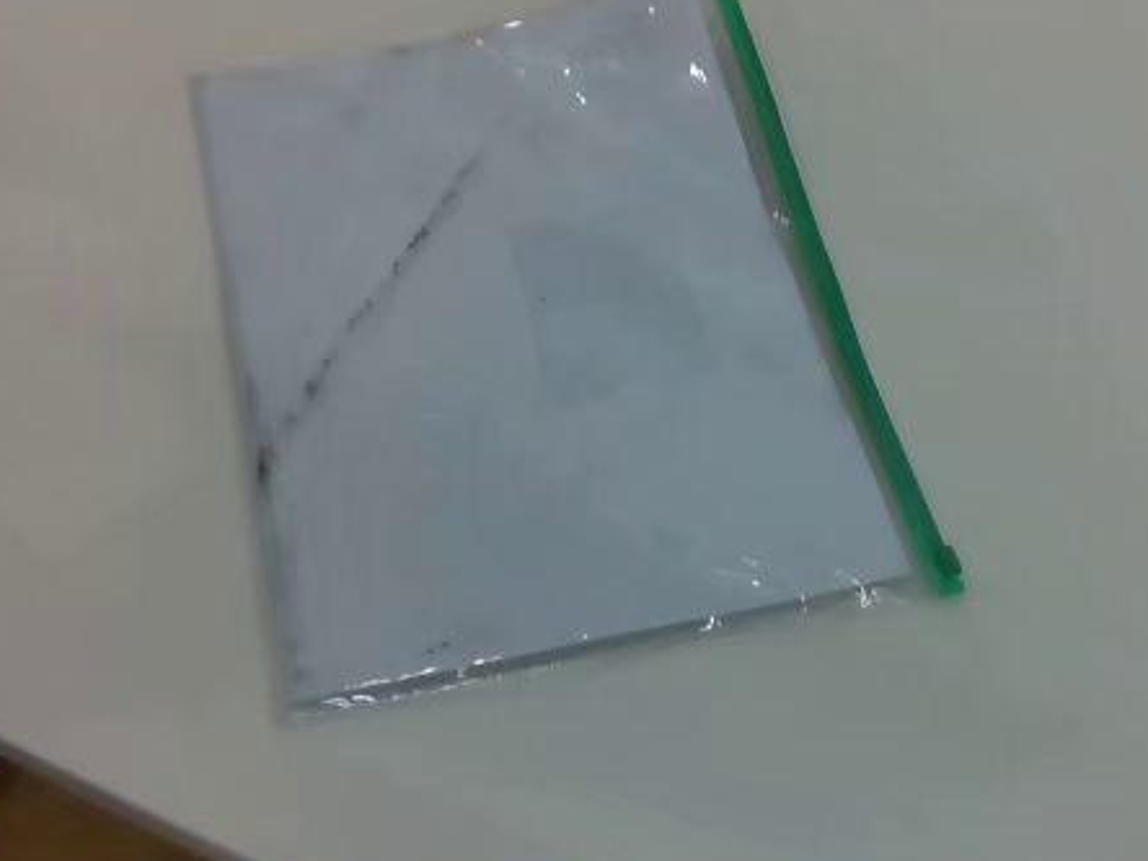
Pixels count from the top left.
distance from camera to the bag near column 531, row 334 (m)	0.609
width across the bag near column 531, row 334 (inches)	9.3
